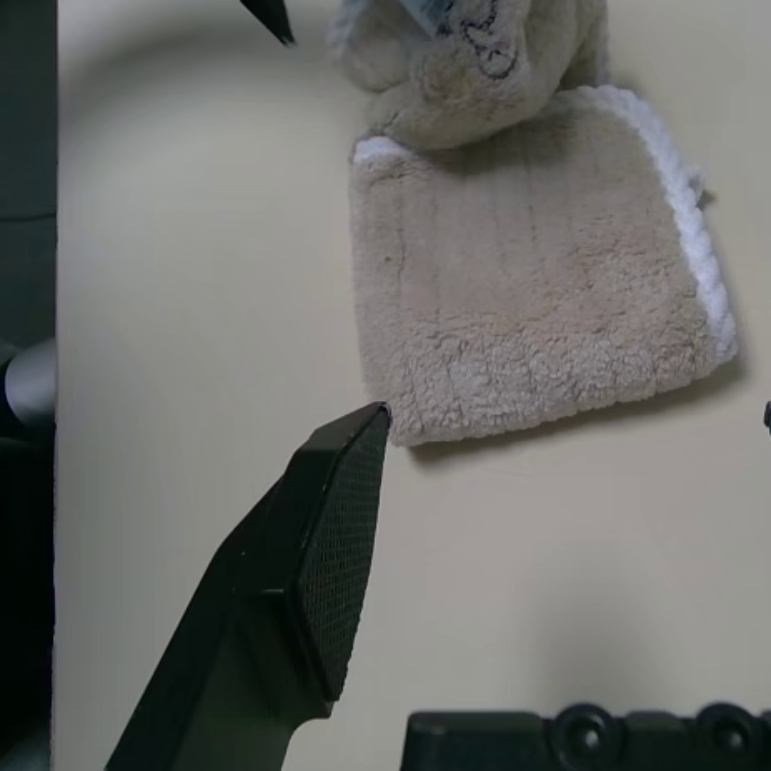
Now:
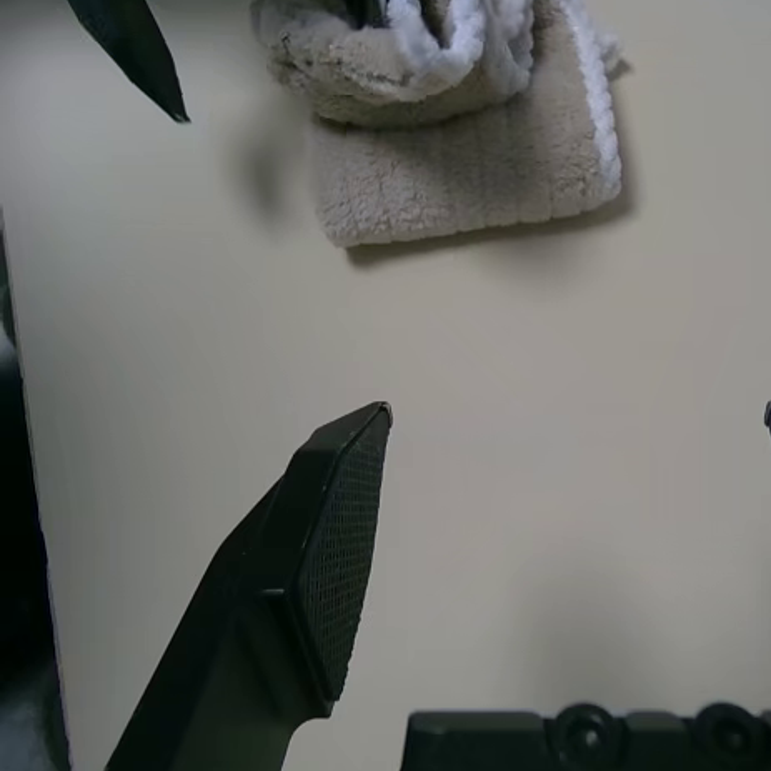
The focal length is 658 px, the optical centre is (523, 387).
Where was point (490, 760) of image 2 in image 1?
on the gripper
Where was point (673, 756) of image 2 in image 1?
on the gripper
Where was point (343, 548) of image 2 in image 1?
on the gripper
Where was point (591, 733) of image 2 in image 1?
on the gripper
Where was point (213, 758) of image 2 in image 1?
on the gripper
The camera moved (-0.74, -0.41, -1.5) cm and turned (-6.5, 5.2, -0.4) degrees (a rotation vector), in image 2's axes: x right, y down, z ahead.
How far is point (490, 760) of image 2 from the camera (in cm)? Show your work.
In image 1: it moves with the camera, so can't triangulate
Depth ≈ 5.7 cm
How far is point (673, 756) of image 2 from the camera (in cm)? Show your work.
In image 1: it moves with the camera, so can't triangulate
Depth ≈ 5.7 cm
